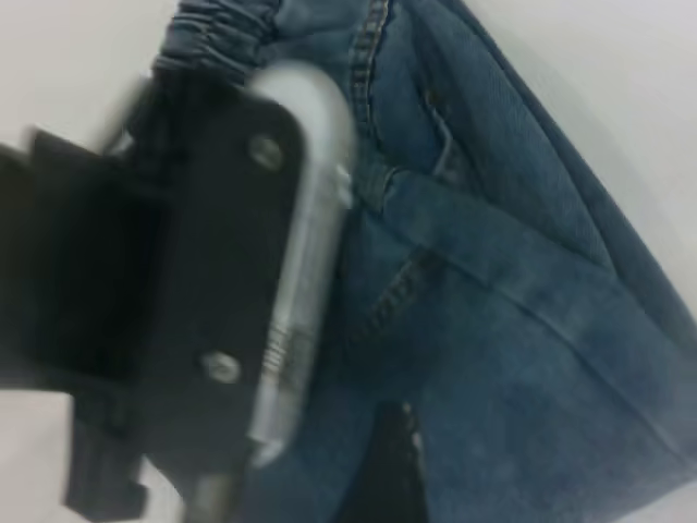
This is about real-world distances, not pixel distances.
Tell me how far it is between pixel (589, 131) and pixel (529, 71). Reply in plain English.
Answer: Measured point to point, pixel (589, 131) and pixel (529, 71) are 3.5cm apart.
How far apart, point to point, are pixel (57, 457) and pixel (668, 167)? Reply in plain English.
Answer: Between pixel (57, 457) and pixel (668, 167), the distance is 31.1cm.
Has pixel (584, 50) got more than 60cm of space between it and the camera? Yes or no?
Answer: no
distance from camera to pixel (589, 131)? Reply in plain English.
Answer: The camera's distance to pixel (589, 131) comes out to 24.7cm.
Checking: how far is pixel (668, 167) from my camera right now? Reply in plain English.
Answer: Pixel (668, 167) is at a depth of 23.7cm.
